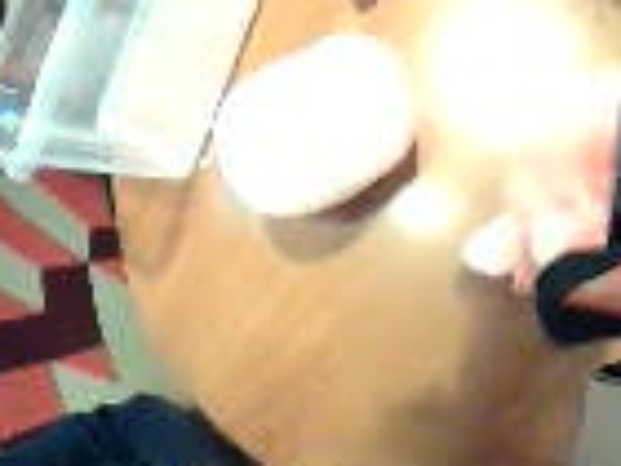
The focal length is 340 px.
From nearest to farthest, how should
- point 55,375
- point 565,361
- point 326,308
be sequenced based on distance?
point 565,361, point 326,308, point 55,375

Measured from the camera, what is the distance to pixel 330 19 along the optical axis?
0.277 meters

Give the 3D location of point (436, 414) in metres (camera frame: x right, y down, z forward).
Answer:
(0.093, 0.140, 0.243)

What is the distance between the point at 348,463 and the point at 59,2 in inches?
24.51

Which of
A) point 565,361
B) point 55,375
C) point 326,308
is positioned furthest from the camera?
point 55,375

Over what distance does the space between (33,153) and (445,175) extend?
0.293 meters

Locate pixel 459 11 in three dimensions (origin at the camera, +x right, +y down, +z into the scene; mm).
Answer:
(123, -172, 224)

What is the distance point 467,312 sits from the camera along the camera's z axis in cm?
23.4

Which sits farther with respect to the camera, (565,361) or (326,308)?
(326,308)

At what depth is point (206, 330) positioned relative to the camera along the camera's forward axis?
1.141ft

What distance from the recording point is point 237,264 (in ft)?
1.079

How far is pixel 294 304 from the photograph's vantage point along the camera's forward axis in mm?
299

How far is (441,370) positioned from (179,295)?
268mm

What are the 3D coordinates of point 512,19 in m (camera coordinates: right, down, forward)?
(0.157, -0.153, 0.205)

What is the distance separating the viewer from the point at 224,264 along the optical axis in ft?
1.104

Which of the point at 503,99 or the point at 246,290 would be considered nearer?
the point at 503,99

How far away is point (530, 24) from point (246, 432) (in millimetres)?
436

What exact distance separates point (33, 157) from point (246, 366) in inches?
10.01

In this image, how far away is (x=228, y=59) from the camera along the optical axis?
1.045 feet

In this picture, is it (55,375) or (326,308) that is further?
(55,375)

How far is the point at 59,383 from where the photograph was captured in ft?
3.787

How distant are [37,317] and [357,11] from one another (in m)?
1.744

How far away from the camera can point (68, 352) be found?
4.232 feet
